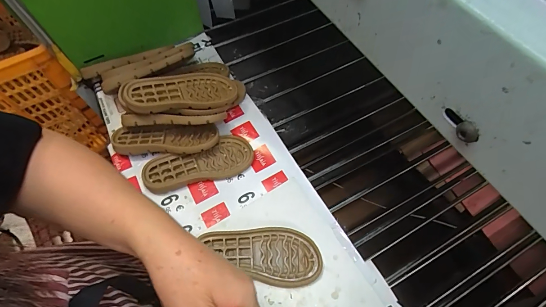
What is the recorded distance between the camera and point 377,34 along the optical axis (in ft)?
0.73

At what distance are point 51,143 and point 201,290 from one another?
0.21m

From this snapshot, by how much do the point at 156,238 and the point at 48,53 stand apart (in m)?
0.65

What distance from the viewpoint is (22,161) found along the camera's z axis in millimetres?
261

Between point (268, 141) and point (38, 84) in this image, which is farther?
point (38, 84)

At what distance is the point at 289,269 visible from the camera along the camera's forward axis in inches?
15.75

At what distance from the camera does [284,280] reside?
388 millimetres

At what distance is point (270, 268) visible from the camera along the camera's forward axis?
15.76 inches

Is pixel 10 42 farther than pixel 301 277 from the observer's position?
Yes

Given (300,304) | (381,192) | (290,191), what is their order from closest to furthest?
(300,304), (290,191), (381,192)

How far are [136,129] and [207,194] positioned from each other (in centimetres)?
17.3

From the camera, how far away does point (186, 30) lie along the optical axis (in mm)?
632

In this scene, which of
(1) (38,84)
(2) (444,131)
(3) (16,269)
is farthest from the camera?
(1) (38,84)

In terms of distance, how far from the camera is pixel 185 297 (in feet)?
0.69

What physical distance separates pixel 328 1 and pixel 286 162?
0.24m

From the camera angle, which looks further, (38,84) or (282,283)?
(38,84)

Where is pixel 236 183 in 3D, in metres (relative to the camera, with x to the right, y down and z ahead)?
(-0.058, 0.049, 0.477)

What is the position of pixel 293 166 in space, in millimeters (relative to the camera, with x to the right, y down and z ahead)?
(34, 22, 484)

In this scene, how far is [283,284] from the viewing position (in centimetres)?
38.6

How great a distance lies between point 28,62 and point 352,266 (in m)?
0.79

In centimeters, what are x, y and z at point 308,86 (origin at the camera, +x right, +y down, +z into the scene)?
(8.0, -14.9, 66.0)

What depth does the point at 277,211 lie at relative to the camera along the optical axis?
0.45 m

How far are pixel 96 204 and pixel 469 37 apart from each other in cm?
29.1
